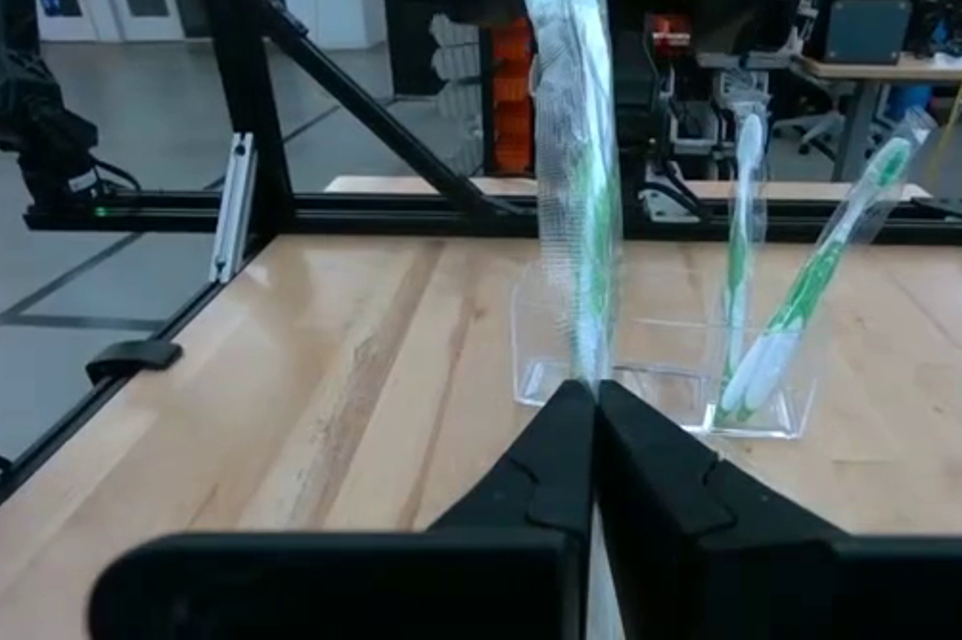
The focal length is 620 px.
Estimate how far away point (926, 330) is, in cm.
47.5
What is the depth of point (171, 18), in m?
4.657
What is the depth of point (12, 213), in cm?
275.2
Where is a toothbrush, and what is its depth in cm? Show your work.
Location: (761, 370)
Endpoints: (732, 415), (909, 140)
Size in the image = sqrt((909 - 732)^2 + (415 - 140)^2) = 327 px
Physical size ≈ 18.1 cm
Depth = focal length * physical size / size in the image = 620 * 18.1 / 327 = 34.3 cm
